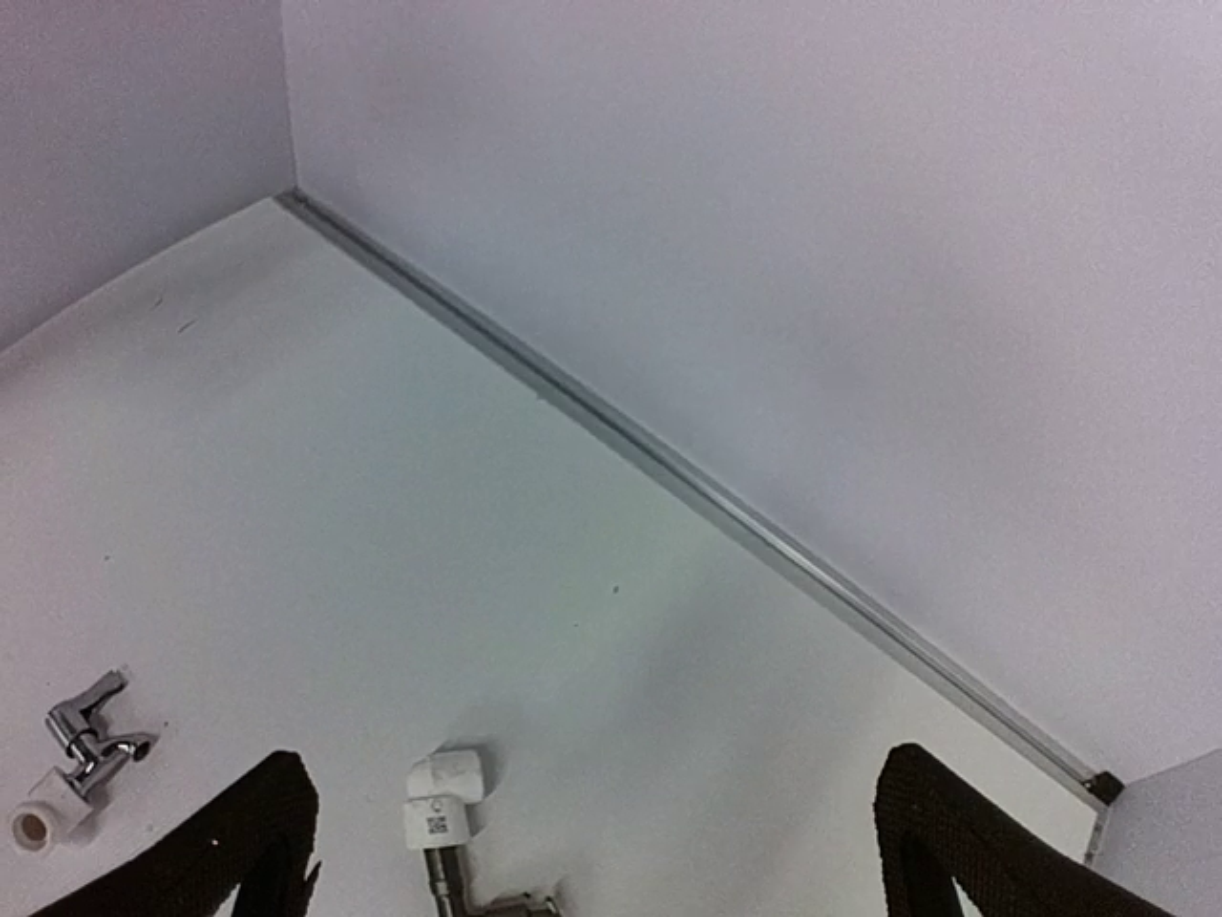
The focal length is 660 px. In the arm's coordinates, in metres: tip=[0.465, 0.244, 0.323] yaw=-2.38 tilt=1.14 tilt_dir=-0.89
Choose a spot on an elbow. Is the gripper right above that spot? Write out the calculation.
Elbow: at (443, 799)
Going straight down, the gripper lands at: (508, 874)
Offset right in the image ≈ -0.042 m
Offset up in the image ≈ 0.044 m
Image right, in the arm's axes = (cos(yaw), sin(yaw)) = (cos(-2.38), sin(-2.38)) = (-0.724, -0.690)
Image up, in the arm's axes = (-sin(yaw), cos(yaw)) = (0.690, -0.724)
Move = offset right × image right + offset up × image up = -0.042 × (-0.724, -0.690) + 0.044 × (0.690, -0.724) = (0.061, -0.003) m
Target = tip + move = (0.465, 0.244) + (0.061, -0.003) = (0.526, 0.241) m
Length of the move = √(0.061² + (-0.003)²) = 0.061 m
Lined up (within 0.02 m)? 0.061 ≥ 0.02, so no
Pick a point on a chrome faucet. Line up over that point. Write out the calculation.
Chrome faucet: at (94, 723)
Going straight down, the gripper lands at: (508, 874)
Offset right in the image ≈ -0.294 m
Offset up in the image ≈ 0.052 m
Image right, in the arm's axes = (cos(yaw), sin(yaw)) = (cos(-2.38), sin(-2.38)) = (-0.724, -0.690)
Image up, in the arm's axes = (-sin(yaw), cos(yaw)) = (0.690, -0.724)
Move = offset right × image right + offset up × image up = -0.294 × (-0.724, -0.690) + 0.052 × (0.690, -0.724) = (0.249, 0.165) m
Target = tip + move = (0.465, 0.244) + (0.249, 0.165) = (0.714, 0.409) m
Length of the move = √(0.249² + 0.165²) = 0.299 m
Lined up before moving (within 0.02 m)? 0.299 ≥ 0.02, so no
